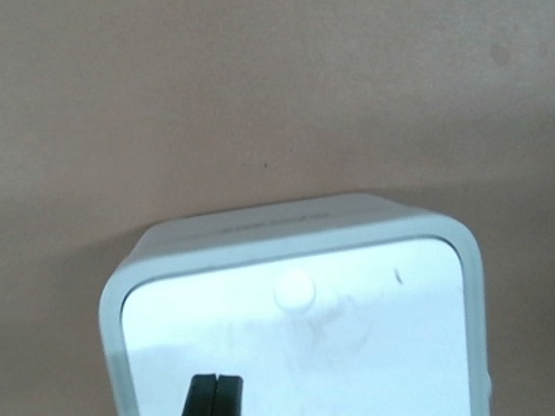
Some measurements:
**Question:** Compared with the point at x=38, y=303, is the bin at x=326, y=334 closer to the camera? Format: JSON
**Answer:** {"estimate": true}

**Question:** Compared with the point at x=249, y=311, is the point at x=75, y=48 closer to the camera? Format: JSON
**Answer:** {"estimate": false}

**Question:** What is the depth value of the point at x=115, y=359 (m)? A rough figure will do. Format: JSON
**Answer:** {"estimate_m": 0.19}

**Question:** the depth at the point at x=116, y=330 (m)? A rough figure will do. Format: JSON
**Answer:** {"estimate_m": 0.19}

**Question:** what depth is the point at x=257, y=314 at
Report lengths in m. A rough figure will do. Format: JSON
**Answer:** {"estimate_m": 0.19}

